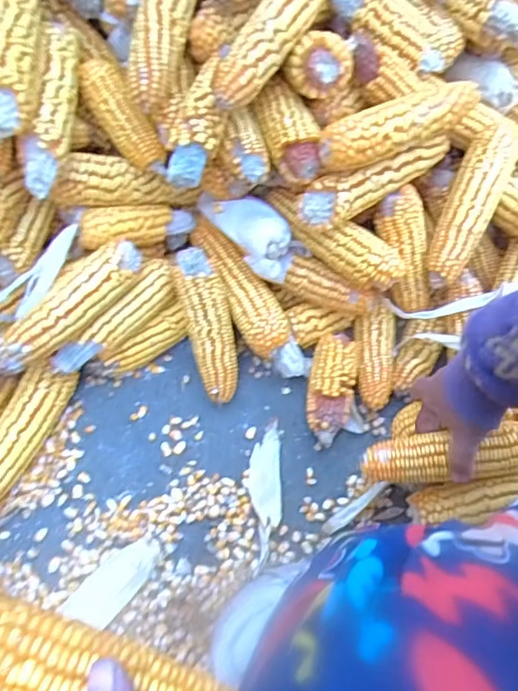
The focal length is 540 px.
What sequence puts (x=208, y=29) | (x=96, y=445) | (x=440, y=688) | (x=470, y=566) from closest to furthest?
(x=440, y=688) < (x=470, y=566) < (x=208, y=29) < (x=96, y=445)

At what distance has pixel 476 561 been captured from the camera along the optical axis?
182mm

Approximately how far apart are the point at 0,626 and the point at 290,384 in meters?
0.430

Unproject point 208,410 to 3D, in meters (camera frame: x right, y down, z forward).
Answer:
(-0.057, 0.073, 0.606)

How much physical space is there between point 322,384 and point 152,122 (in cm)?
32.0

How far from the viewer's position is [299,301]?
0.634 metres

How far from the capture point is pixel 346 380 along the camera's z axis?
1.925 ft

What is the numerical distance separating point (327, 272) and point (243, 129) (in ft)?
0.570

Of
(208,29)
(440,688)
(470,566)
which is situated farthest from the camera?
(208,29)

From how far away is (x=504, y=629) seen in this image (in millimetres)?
148

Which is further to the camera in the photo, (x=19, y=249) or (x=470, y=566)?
(x=19, y=249)

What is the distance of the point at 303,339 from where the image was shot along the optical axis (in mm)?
620

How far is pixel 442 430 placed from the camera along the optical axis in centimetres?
51.7

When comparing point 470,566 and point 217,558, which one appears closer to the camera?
point 470,566

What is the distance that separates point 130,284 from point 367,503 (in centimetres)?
33.2

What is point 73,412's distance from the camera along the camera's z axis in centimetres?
59.0

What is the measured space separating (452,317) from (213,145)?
1.039 ft

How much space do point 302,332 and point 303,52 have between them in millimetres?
282

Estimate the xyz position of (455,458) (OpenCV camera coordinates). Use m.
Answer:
(0.176, 0.101, 0.481)

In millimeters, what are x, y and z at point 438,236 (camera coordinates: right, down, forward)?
(195, -119, 584)

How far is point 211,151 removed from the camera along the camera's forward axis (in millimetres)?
505

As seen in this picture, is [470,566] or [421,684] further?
[470,566]

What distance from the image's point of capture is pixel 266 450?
593 millimetres
